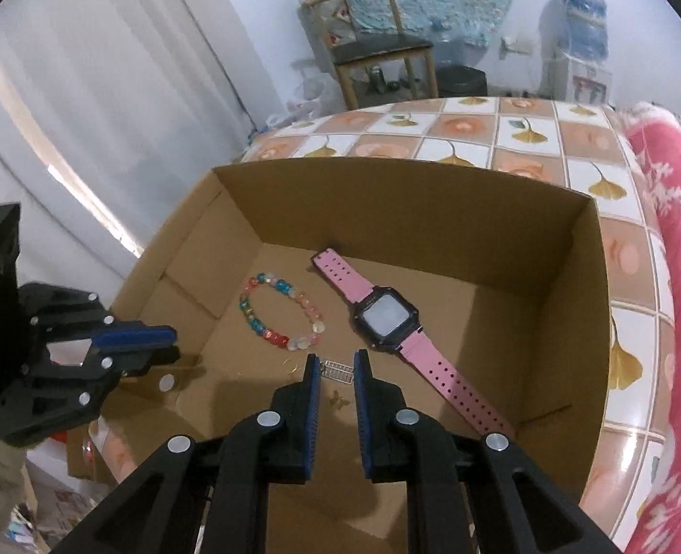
Which has the larger depth value, the surface at 124,109 or the surface at 284,405? Answer in a sentence. I'd go with the surface at 124,109.
How far does the camera sit from the surface at 265,210? Tell me briefly. About 27.0 cm from the camera.
Are the camera and the surface at 478,388 less than 9 cm apart? True or false? false
The surface at 315,65 or the surface at 166,214: which one is farther away from the camera? Answer in a sentence. I'd go with the surface at 315,65.
Is the surface at 409,315 less than 30 cm out from the lens? True or false? true
